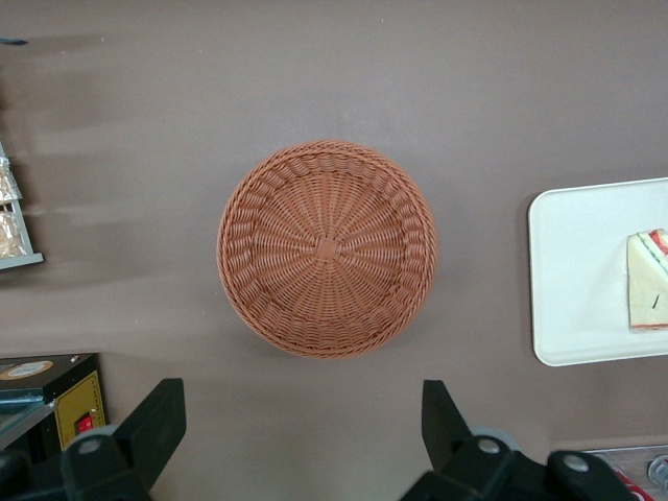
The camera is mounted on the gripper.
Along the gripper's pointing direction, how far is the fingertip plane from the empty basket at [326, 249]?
Roughly 0.421 m.
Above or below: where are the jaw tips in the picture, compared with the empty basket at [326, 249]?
Below.
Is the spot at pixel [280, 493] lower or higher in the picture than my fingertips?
Lower.
